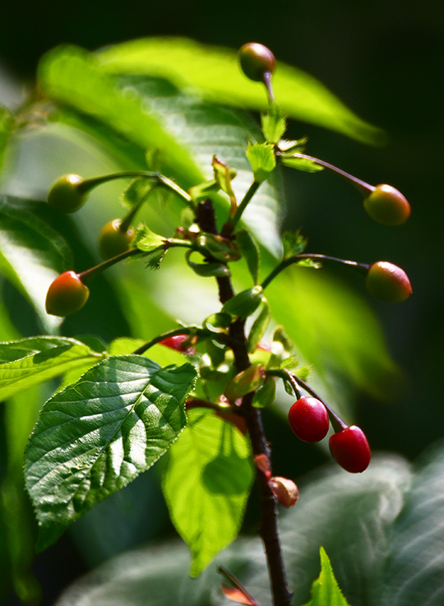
(1) Tell me the distance between the small round fruit located at (350, 449) and the dark green leaf located at (102, 436). Round it.
Solution: About 5 centimeters
(2) What's the z-distance of the dark green leaf located at (102, 436) from the camera? Round it.
Solution: About 20 centimeters
(3) camera to the cluster of berries distance pls
Round it.
Solution: About 22 centimeters
